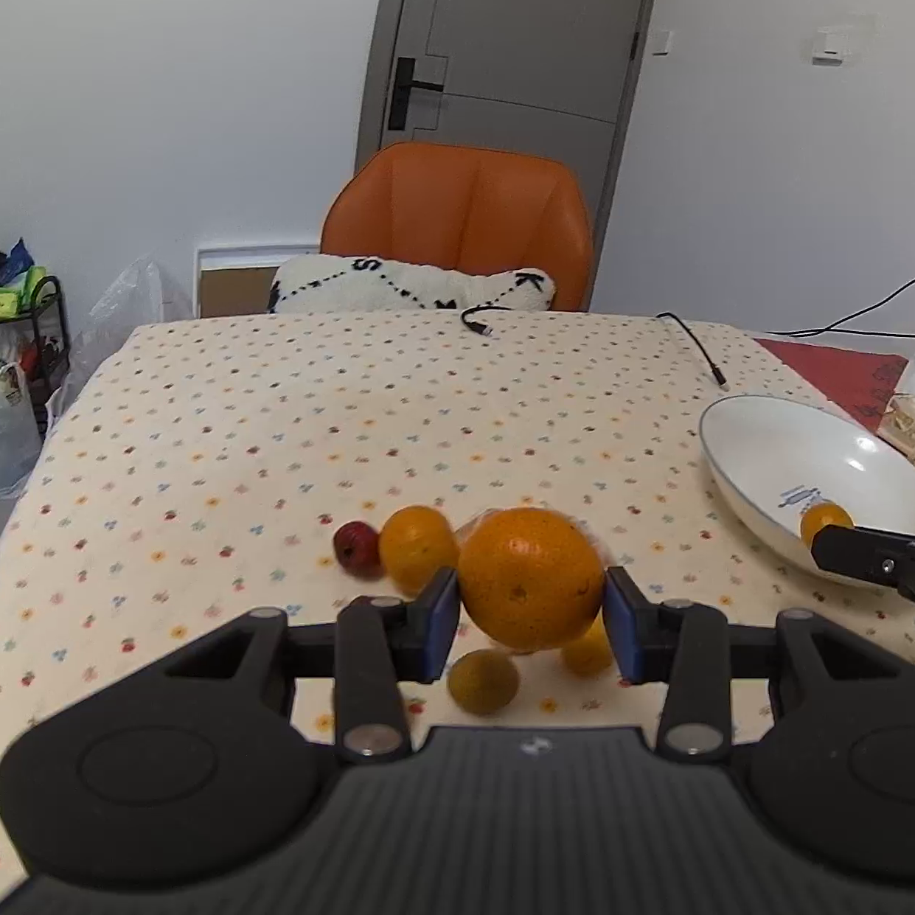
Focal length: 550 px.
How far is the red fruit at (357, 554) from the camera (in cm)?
25.6
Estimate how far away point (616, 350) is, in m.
0.545
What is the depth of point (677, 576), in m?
0.286
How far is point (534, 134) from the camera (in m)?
1.579
